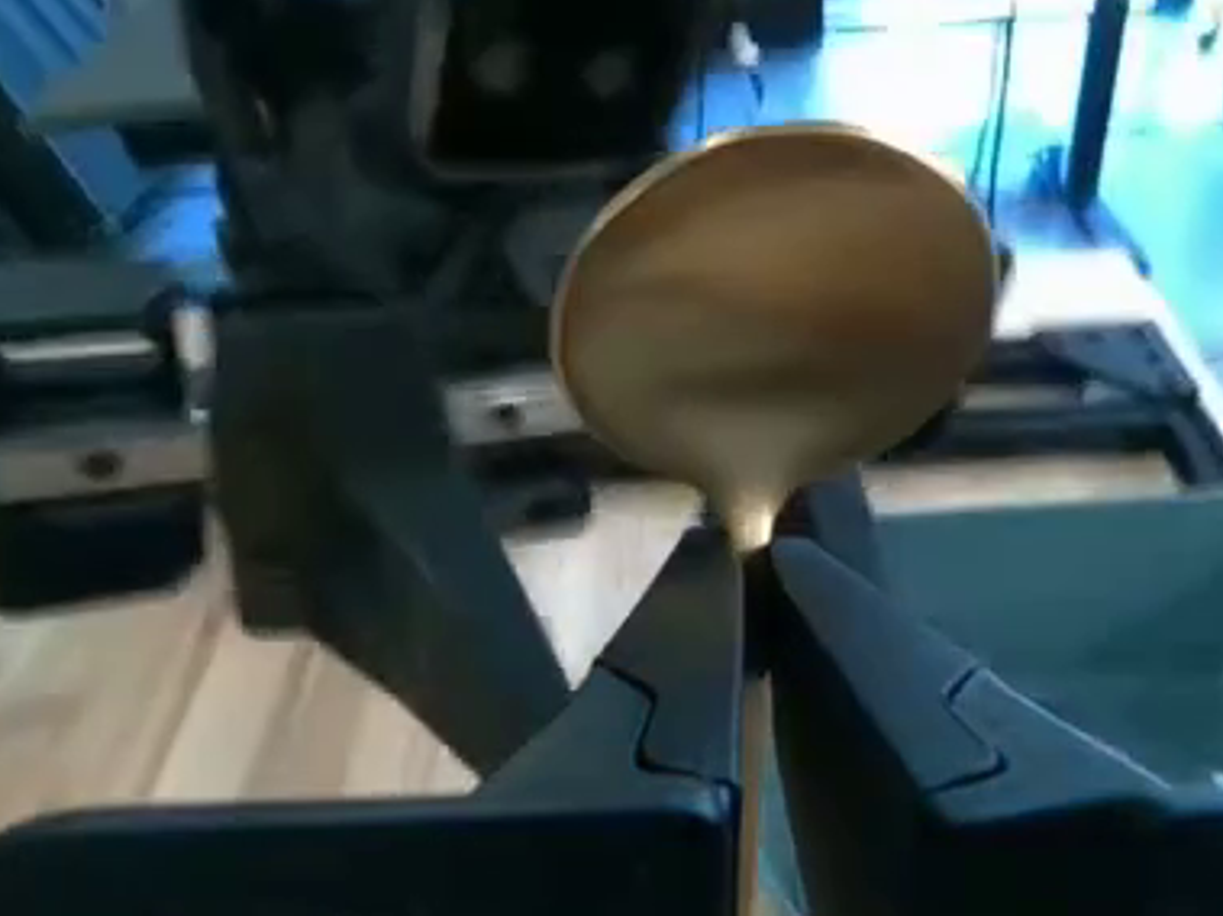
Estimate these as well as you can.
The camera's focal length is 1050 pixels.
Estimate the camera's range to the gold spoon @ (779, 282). 10.2cm.
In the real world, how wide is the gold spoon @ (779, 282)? 4.2cm.
